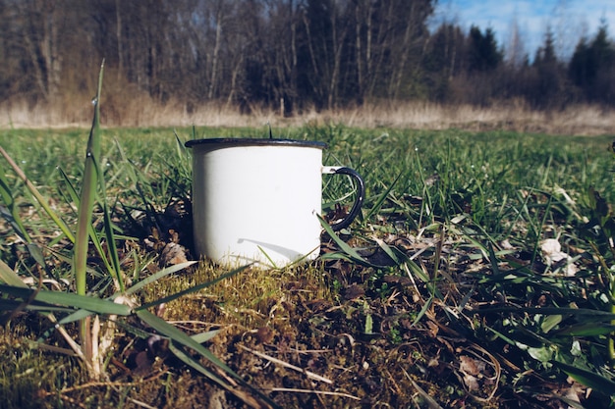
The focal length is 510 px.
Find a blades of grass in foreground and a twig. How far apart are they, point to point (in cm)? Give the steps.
Blades of grass in foreground: pixel (86, 195), depth ≈ 25.2 cm
Twig: pixel (310, 391), depth ≈ 26.8 cm
Difference in the image plane ≈ 15.0 cm
Depth difference = 26.8 - 25.2 = 1.6 cm
Distance = sqrt(difference in the image plane^2 + depth difference^2) = sqrt(15.0^2 + 1.6^2) = 15.1 cm
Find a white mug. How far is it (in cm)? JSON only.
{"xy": [260, 199], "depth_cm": 31.5}
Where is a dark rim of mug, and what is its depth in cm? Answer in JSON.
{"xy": [253, 142], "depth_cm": 30.6}
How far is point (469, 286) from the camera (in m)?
0.340
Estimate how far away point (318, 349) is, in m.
0.294
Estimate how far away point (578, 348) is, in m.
0.291
